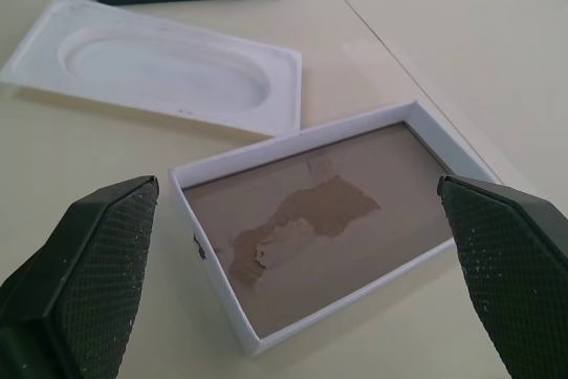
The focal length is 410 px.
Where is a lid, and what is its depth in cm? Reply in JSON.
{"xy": [92, 50], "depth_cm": 27.2}
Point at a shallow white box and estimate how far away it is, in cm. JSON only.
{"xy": [460, 159], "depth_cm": 26.9}
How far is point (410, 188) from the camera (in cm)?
25.0
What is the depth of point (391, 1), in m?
0.411
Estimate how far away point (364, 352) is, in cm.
17.8
